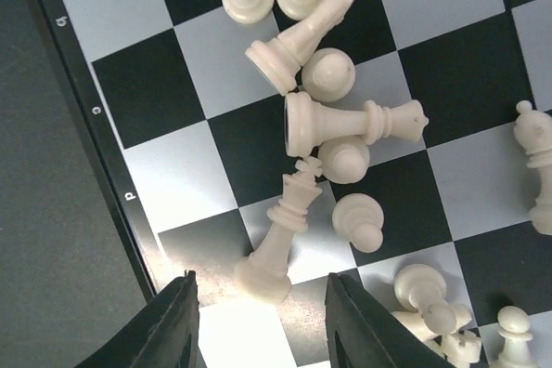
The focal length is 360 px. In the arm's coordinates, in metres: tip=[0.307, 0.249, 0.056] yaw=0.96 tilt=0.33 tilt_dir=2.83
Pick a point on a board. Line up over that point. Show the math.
Board: pixel (445, 27)
Going straight down, the gripper lands at: (267, 264)
Gap right in the picture ≈ 0.053 m
Gap up in the picture ≈ 0.073 m
Picture right, in the arm's axes = (cos(yaw), sin(yaw)) = (cos(0.96), sin(0.96)) = (0.574, 0.819)
Picture up, in the arm's axes = (-sin(yaw), cos(yaw)) = (-0.819, 0.574)
Move = gap right · picture right + gap up · picture up = 0.053 · (0.574, 0.819) + 0.073 · (-0.819, 0.574) = (-0.029, 0.085) m
Target = tip + move = (0.307, 0.249) + (-0.029, 0.085) = (0.278, 0.334) m
Length of the move = √((-0.029)² + 0.085²) = 0.090 m
Already lined up (within 0.02 m)? 0.090 ≥ 0.02, so no
